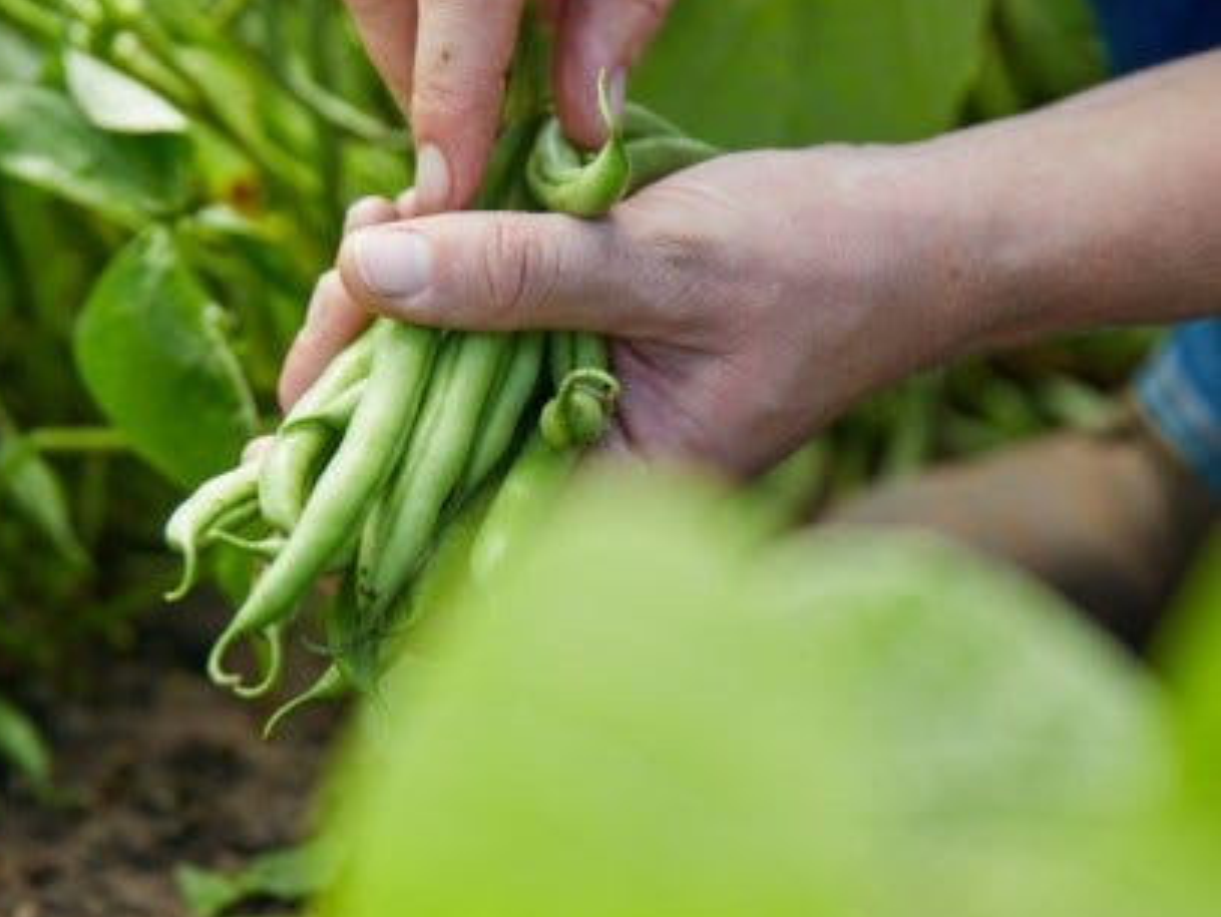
Input: Which is closer: the spot at pixel <717, 55>, the green bean @ <338, 491>?
(A) the spot at pixel <717, 55>
(B) the green bean @ <338, 491>
Output: (B)
Input: Looking at this photo, what's the depth of the bunch of green beans?
(A) 90.8cm
(B) 47.1cm
Output: (A)
Input: What depth does the camera see the large green leaf @ <828, 7> at?
(A) 62.3cm
(B) 122.7cm
(C) 16.1cm
(D) 31.7cm
Output: (B)
Input: Work out how far the bunch of green beans @ <413, 443> is from the green bean @ <338, 491>.
(A) 3.8cm
(B) 1.8cm
Output: (A)
